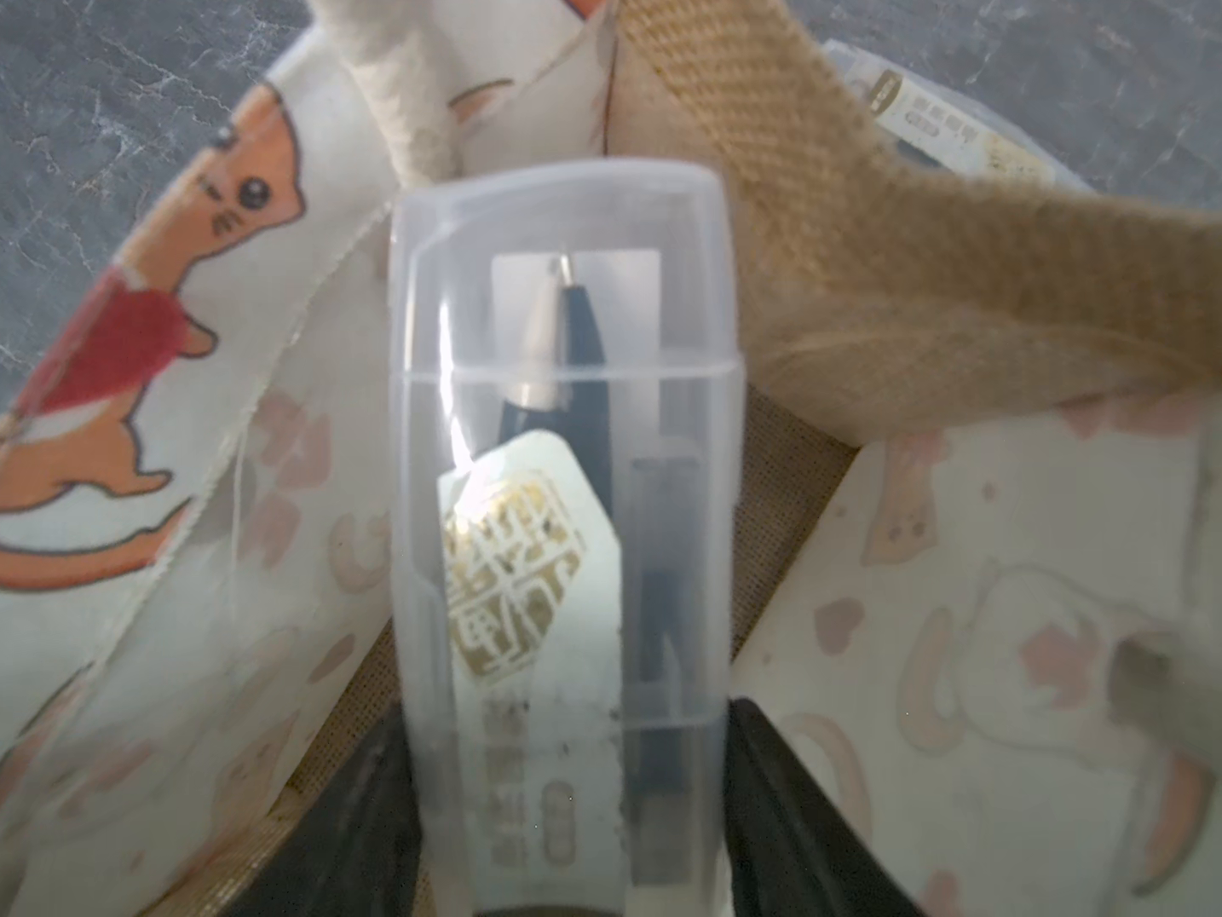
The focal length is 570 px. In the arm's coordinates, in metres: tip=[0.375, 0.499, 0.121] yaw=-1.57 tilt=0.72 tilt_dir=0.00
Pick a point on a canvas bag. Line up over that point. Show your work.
Canvas bag: pixel (14, 730)
Spot straight below the gripper: (571, 730)
Offset right in the picture ≈ -0.075 m
Offset up in the picture ≈ 0.004 m
Picture right, in the arm's axes = (cos(yaw), sin(yaw)) = (cos(-1.57), sin(-1.57)) = (0.001, -1.000)
Picture up, in the arm's axes = (-sin(yaw), cos(yaw)) = (1.000, 0.001)
Move = offset right × picture right + offset up × picture up = -0.075 × (0.001, -1.000) + 0.004 × (1.000, 0.001) = (0.004, 0.075) m
Goal = tip + move = (0.375, 0.499) + (0.004, 0.075) = (0.379, 0.574) m
Length of the move = √(0.004² + 0.075²) = 0.075 m
Already lined up (within 0.02 m)? 0.075 ≥ 0.02, so no
